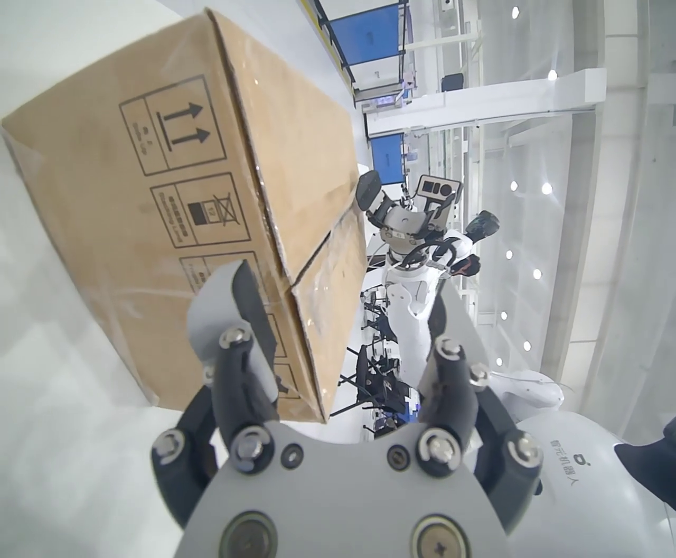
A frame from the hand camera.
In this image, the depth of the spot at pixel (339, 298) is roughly 9 in.
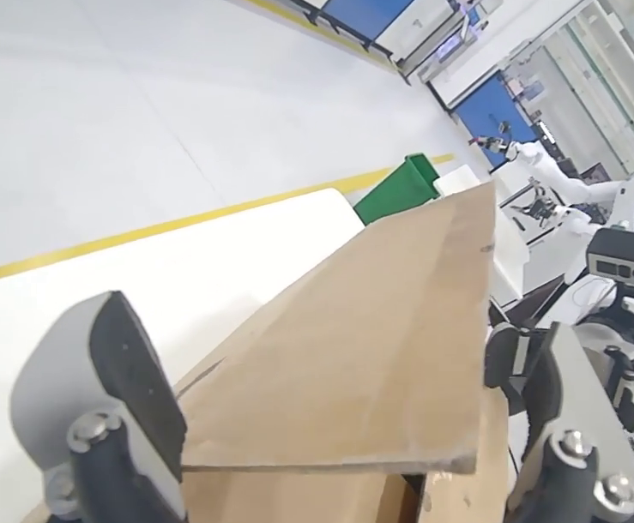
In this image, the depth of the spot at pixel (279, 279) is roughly 21 in.
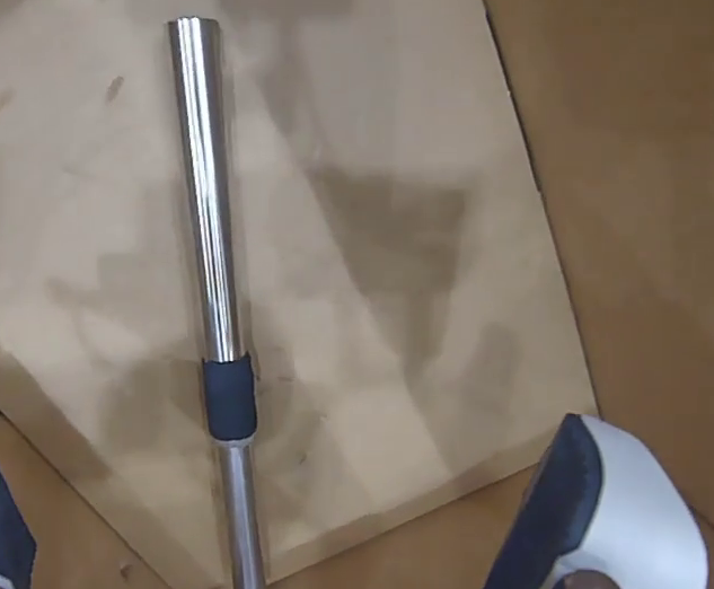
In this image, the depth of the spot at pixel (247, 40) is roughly 7 in.
